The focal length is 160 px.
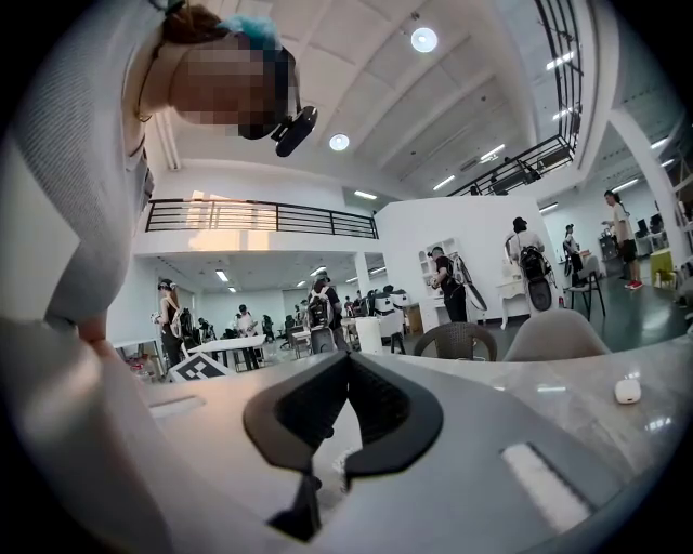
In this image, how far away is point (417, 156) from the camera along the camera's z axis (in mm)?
5367

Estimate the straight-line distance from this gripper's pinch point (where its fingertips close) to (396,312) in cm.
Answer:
363.3

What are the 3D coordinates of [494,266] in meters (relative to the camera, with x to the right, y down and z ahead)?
(2.603, -0.080, 2.416)

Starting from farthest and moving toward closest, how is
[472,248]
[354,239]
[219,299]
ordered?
1. [219,299]
2. [354,239]
3. [472,248]

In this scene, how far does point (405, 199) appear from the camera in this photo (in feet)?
21.440

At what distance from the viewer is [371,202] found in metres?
6.698

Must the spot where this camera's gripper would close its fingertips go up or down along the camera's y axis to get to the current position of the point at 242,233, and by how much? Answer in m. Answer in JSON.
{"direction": "up", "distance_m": 0.834}

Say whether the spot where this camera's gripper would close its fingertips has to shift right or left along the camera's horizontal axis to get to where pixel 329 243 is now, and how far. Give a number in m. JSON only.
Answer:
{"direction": "left", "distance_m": 0.517}

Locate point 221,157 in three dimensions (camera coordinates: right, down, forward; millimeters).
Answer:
(-3274, -2881, 2989)

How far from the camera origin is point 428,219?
3.509 metres

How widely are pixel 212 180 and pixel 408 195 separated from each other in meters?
7.136

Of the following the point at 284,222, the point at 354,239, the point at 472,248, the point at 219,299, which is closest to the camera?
the point at 472,248

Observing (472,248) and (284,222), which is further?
(284,222)

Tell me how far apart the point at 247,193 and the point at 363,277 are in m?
3.633

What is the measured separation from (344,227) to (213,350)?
4236 mm

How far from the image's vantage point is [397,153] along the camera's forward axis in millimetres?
5225

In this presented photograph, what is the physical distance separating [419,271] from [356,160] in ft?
15.308

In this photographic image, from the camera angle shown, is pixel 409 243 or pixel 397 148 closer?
pixel 409 243

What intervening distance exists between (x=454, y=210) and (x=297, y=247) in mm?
3500

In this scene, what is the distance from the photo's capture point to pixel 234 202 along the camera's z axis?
312.9 centimetres

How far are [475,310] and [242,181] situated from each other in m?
5.984

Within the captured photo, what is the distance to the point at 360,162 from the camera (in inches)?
215.56

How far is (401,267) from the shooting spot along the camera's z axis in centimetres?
417.1

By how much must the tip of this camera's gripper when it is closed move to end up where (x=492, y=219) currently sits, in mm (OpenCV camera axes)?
(2647, -1028, 2320)

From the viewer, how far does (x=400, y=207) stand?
4181 millimetres

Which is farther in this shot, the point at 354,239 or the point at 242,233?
the point at 354,239

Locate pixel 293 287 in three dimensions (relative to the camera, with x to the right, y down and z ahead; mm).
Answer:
(-2370, 673, 6583)
